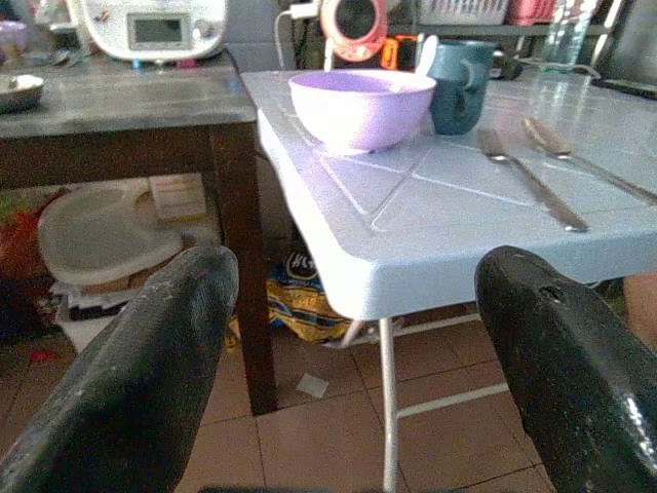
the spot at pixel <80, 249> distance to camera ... 1.006 metres
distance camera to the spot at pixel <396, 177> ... 0.353 metres
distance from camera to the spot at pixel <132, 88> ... 0.669 metres
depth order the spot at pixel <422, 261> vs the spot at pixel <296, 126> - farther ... the spot at pixel <296, 126>
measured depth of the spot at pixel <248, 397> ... 0.993 metres
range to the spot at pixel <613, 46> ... 1.064 metres
